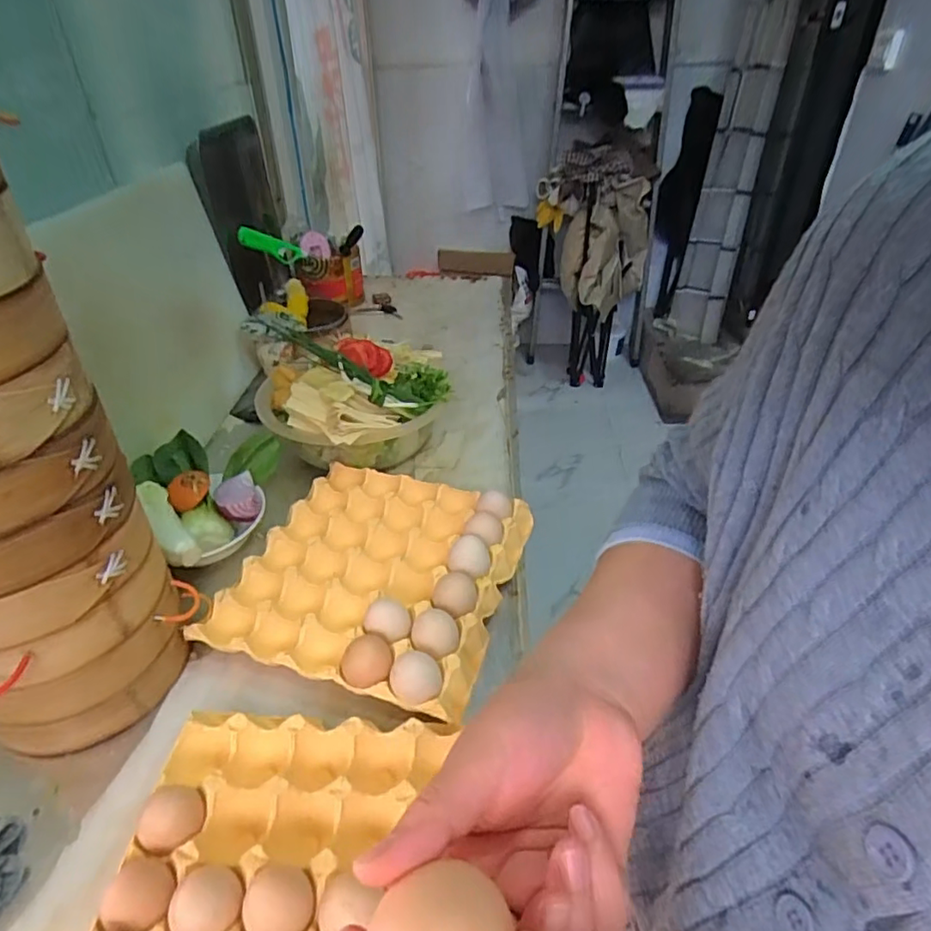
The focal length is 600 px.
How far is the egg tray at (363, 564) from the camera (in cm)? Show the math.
Opposite edges: (184, 630), (463, 716)
Actual size ≈ 31.7 cm
Size in pixels = √((463 - 184)² + (716 - 630)²) = 292 px
Depth = focal length · actual size / size in pixels = 600 · 31.7 / 292 = 65.1 cm
